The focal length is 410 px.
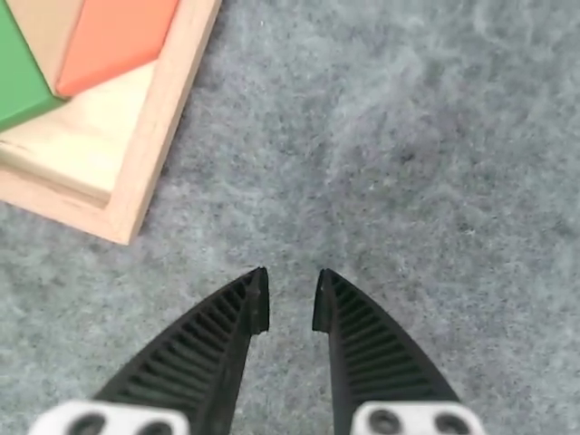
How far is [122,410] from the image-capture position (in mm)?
74

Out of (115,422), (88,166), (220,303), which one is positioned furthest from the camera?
(88,166)

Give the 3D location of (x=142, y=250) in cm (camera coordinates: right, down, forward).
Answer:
(-5.0, 1.3, 14.3)

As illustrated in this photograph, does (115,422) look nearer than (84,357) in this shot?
Yes

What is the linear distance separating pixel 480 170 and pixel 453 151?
0.039 ft

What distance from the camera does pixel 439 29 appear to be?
0.450 feet

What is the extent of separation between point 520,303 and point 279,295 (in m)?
0.089

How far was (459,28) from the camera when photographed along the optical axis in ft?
0.450

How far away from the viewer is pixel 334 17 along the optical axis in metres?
0.136

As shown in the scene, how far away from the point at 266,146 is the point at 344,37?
0.044 meters

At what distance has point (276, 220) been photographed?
144 mm

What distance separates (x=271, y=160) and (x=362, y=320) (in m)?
0.063

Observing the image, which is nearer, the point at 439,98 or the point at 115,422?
the point at 115,422

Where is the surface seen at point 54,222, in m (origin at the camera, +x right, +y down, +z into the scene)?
(-0.079, 0.003, 0.142)

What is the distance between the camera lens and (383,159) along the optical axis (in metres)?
0.143

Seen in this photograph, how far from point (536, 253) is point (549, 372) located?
0.155 feet

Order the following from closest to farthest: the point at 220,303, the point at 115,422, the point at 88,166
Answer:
the point at 115,422 < the point at 220,303 < the point at 88,166

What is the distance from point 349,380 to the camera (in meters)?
0.088

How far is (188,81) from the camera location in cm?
13.3

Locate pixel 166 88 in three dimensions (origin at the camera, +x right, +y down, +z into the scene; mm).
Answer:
(-38, -39, 129)

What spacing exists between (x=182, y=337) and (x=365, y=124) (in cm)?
9.0

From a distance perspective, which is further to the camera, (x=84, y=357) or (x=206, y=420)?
(x=84, y=357)

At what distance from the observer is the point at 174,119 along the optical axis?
13.3 centimetres
